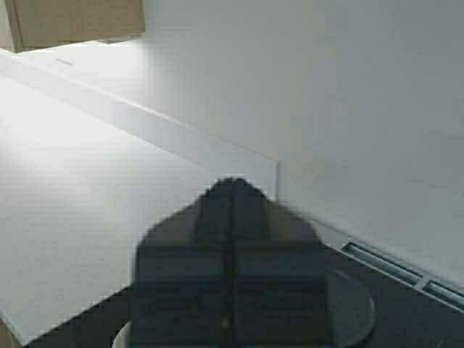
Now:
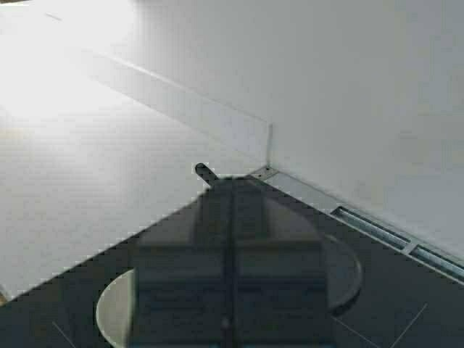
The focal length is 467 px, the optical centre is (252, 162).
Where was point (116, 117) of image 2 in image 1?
[124, 158]
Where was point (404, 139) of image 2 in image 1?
[410, 174]
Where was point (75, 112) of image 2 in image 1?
[83, 153]
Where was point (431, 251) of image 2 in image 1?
[443, 286]
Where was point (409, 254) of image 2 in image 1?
[421, 289]
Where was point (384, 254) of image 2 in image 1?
[396, 290]
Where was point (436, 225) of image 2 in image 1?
[447, 259]
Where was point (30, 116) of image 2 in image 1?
[39, 158]
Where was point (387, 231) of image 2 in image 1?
[398, 266]
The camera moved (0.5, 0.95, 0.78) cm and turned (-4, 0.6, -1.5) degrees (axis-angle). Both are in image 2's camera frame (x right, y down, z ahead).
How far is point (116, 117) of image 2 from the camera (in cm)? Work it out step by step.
Same point in image 1: (124, 158)
Lens distortion: small
With the camera's turn undone = (124, 158) rotated by (4, -0.6, 1.5) degrees = (119, 122)
Parallax in y = 122 - 117 = 5 px, too small to triangulate
Estimated depth ≈ 111.8 cm
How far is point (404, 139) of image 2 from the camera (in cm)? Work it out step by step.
Same point in image 1: (410, 174)
Lens distortion: small
With the camera's turn undone = (410, 174) rotated by (4, -0.6, 1.5) degrees = (405, 145)
Parallax in y = 145 - 139 = 6 px, too small to triangulate
Estimated depth ≈ 71.7 cm
